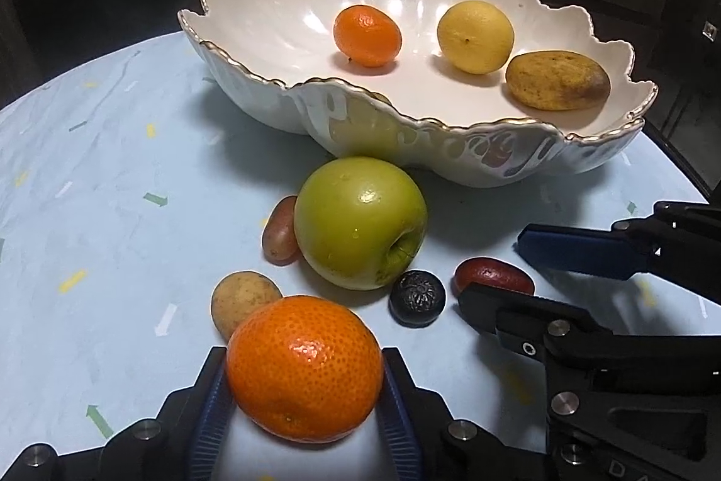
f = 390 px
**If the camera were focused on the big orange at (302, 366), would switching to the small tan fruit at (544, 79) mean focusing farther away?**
yes

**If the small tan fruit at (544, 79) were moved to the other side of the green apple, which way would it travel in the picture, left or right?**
left

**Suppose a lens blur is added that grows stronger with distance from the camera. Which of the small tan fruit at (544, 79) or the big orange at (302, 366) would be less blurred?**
the big orange

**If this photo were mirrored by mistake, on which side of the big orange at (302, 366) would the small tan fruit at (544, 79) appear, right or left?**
left

